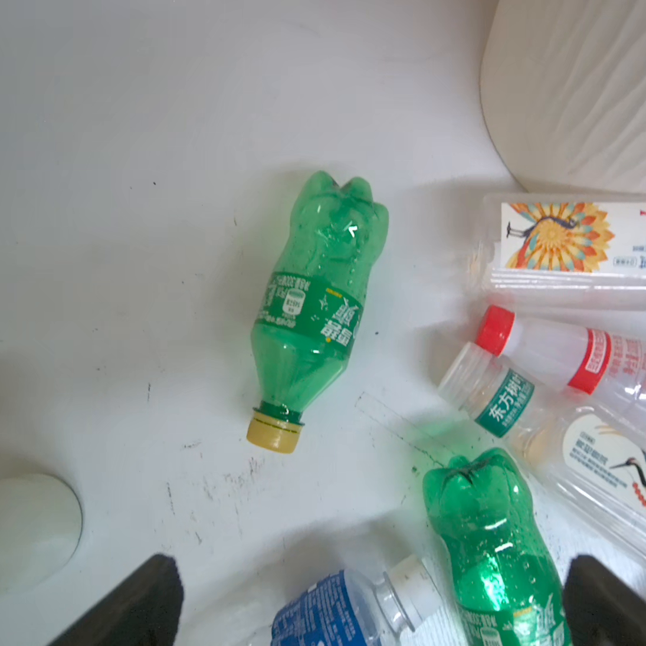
### If the arm must stay on the far side of the yellow cap @ x=271, y=433 from the white cap @ x=412, y=583, which side of the yellow cap @ x=271, y=433 should it be on, right or left?
Left

### If a sheet were pulled sideways across the picture so it covered the yellow cap @ x=271, y=433 before the white cap @ x=412, y=583, which side would it come from, left or right?
Left

